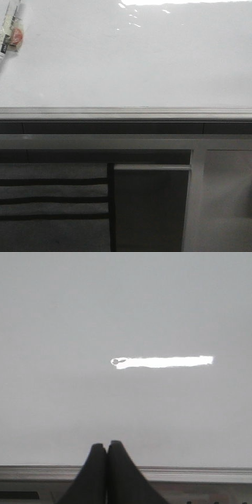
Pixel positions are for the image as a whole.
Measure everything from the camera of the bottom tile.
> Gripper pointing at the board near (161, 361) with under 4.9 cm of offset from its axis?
no
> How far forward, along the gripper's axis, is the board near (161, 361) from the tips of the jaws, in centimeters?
~23.0 cm
